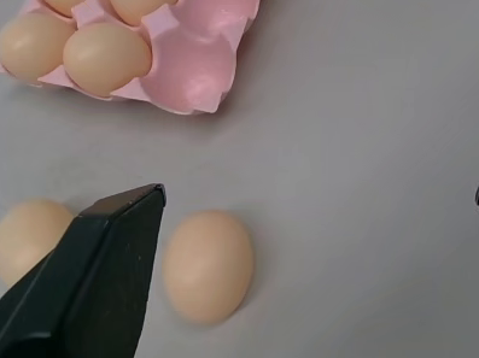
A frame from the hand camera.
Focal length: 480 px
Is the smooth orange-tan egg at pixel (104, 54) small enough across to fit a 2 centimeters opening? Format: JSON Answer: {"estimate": false}
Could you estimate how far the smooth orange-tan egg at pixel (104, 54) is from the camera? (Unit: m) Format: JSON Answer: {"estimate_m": 0.235}
